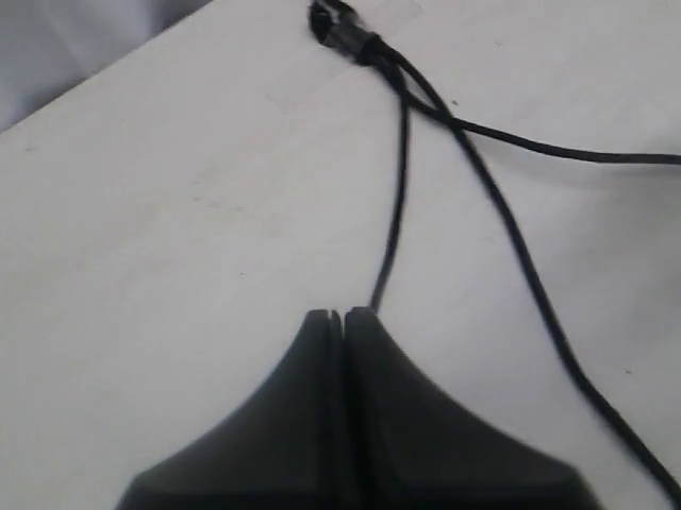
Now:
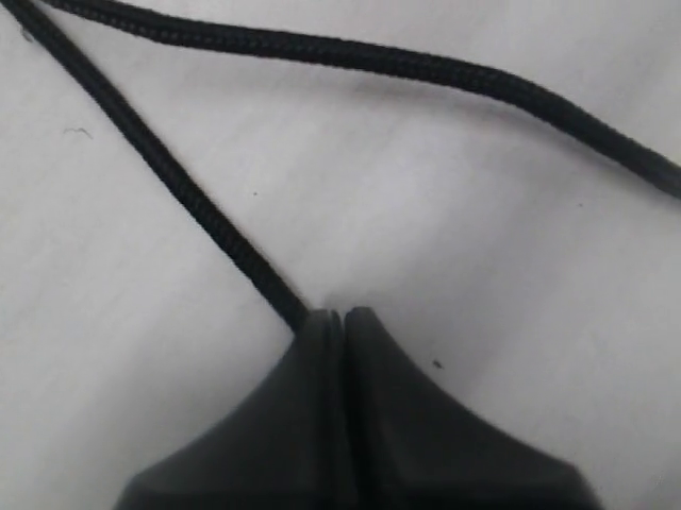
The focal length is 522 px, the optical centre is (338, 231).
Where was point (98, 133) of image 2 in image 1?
[501, 249]
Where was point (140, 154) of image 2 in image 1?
[518, 261]
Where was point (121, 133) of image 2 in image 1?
[511, 251]
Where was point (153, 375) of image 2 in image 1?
[512, 348]
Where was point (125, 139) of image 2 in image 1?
[512, 254]
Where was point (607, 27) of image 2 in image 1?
out of view
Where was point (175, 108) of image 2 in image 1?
[535, 247]
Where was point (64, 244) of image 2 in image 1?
[481, 288]
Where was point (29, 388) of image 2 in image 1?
[459, 339]
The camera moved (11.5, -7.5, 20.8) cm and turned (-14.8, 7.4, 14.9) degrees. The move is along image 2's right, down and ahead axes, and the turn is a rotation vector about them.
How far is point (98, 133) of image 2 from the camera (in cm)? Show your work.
Match in image 1: (501, 249)
Lens distortion: small
With the camera's turn undone = (501, 249) rotated by (14.8, -7.4, -14.9) degrees = (416, 81)
Parallax in x = 416 - 98 = 318 px
Pixels from centre = 416 - 338 = 78 px
Depth = (focal length * move right - pixels from centre * move ahead) / parallax = (522 * 11.5 - 78 * 20.8) / 318 = (6003 - 1622.4) / 318 = 4380.6 / 318 = 13.8 cm
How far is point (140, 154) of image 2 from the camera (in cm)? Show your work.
Match in image 1: (518, 261)
Lens distortion: small
With the camera's turn undone = (518, 261) rotated by (14.8, -7.4, -14.9) degrees = (434, 88)
Parallax in x = 434 - 140 = 294 px
Pixels from centre = 434 - 338 = 96 px
Depth = (focal length * move right - pixels from centre * move ahead) / parallax = (522 * 11.5 - 96 * 20.8) / 294 = (6003 - 1996.8) / 294 = 4006.2 / 294 = 13.6 cm
